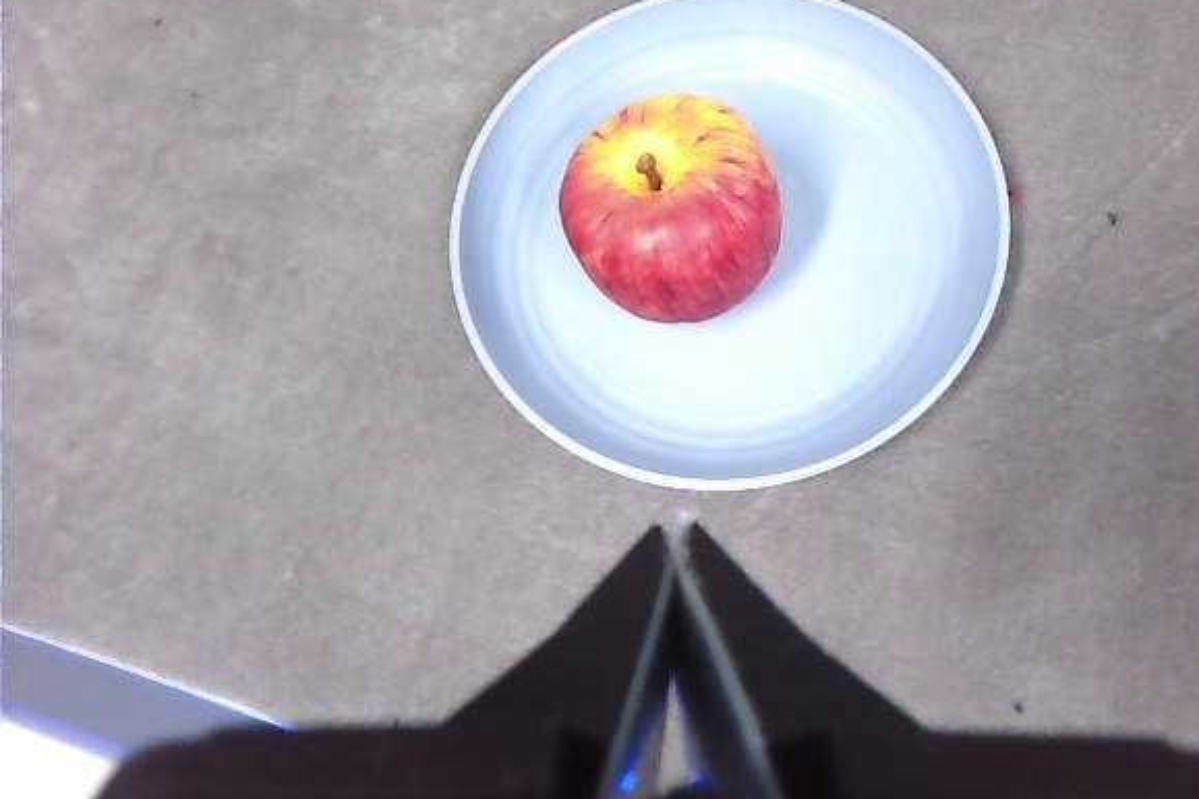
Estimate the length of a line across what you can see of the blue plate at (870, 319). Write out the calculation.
Real size ≈ 19.8 cm
Edge pixels: (450, 238), (1009, 238)
Size in the image = 1009 - 450 = 559 px
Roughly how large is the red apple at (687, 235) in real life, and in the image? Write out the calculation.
Real size ≈ 7.4 cm
Edge pixels: (624, 109), (724, 309)
Size in the image = sqrt((724 - 624)^2 + (309 - 109)^2) = 224 px
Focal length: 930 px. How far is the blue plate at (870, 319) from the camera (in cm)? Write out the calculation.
Distance from the camera = focal length * real size / size in the image = 930 * 19.8 / 559 = 32.9 cm
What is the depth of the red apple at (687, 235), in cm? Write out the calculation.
Distance from the camera = focal length * real size / size in the image = 930 * 7.4 / 224 = 30.7 cm
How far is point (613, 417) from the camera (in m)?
0.337
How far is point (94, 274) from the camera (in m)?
0.378
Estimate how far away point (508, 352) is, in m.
0.346
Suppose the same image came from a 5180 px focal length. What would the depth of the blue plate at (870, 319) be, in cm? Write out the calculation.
Distance from the camera = focal length * real size / size in the image = 5180 * 19.8 / 559 = 183.5 cm
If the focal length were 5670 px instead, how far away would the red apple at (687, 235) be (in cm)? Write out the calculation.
Distance from the camera = focal length * real size / size in the image = 5670 * 7.4 / 224 = 187.3 cm
